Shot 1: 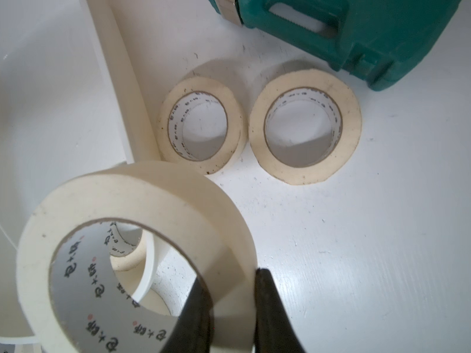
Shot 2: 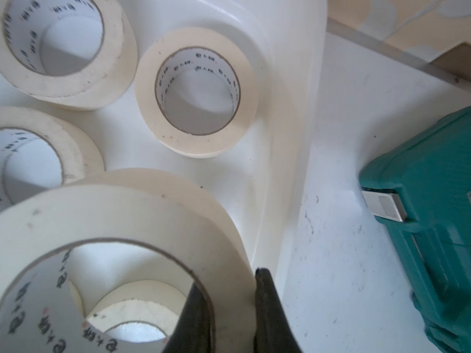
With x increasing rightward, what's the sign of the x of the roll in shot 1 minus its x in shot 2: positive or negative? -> positive
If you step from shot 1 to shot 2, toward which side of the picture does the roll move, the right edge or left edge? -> left edge
